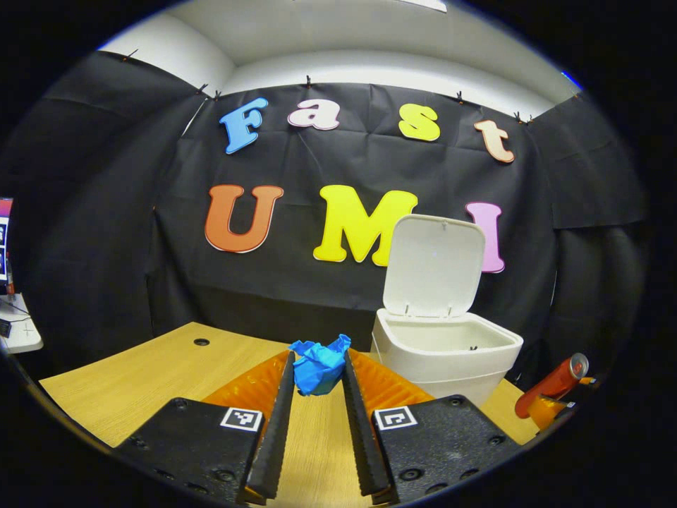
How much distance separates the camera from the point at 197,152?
73.4 centimetres

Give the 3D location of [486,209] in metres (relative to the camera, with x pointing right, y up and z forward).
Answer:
(0.553, 0.190, 0.691)

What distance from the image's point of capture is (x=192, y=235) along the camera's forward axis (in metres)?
0.718

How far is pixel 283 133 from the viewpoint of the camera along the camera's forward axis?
78.5cm

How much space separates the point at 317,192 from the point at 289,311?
0.472 m

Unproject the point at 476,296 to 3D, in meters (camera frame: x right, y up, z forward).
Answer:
(0.503, -0.170, 0.697)

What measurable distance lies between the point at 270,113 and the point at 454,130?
2.661 feet

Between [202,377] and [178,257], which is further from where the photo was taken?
[178,257]

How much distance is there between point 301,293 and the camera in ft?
2.352

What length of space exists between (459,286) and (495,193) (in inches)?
24.89

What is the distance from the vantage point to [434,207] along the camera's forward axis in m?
0.737

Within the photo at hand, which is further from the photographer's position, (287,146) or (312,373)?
(287,146)

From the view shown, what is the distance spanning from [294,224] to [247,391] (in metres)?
0.700

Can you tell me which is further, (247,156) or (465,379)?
(247,156)

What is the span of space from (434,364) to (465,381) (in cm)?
6.5

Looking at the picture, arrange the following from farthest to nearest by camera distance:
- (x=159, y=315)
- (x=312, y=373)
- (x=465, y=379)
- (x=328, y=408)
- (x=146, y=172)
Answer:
(x=159, y=315) → (x=146, y=172) → (x=328, y=408) → (x=465, y=379) → (x=312, y=373)

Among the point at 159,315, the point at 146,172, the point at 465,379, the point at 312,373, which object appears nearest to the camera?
the point at 312,373

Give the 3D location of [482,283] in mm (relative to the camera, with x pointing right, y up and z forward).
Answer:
(523, -119, 694)

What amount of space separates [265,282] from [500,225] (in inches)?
34.86

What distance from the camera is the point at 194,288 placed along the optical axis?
0.702 metres

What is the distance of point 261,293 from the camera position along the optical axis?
71.2 cm

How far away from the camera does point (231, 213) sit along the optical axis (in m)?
0.741

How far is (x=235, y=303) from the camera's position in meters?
0.707
